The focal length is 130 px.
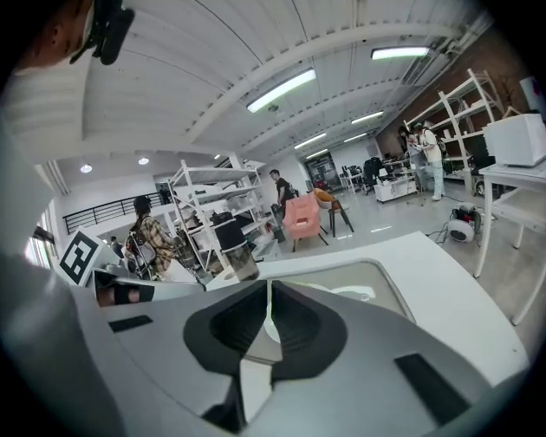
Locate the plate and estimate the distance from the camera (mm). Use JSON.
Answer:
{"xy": [354, 294], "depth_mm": 230}

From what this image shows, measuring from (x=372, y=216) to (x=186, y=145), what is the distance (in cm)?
403.7

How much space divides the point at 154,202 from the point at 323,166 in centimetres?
879.8

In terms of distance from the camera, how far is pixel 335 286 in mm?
277

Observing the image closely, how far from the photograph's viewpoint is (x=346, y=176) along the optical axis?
187.38 inches

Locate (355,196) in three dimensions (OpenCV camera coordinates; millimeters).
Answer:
(3027, -796, 4299)

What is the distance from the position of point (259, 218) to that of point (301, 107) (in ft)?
9.801

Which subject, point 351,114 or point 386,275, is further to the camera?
point 351,114

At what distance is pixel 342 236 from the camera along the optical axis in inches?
81.04

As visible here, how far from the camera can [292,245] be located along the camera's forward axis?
2529 mm

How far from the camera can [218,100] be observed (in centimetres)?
159.0

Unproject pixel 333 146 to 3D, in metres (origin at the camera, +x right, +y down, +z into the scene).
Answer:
(2.467, -2.908, 4.671)

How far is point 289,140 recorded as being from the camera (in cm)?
440.3

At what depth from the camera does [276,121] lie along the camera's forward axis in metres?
2.993

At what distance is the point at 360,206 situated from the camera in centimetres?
308.4

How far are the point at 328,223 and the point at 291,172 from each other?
9.706 ft

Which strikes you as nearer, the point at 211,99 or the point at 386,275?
the point at 386,275

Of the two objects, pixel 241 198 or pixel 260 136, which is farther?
pixel 260 136
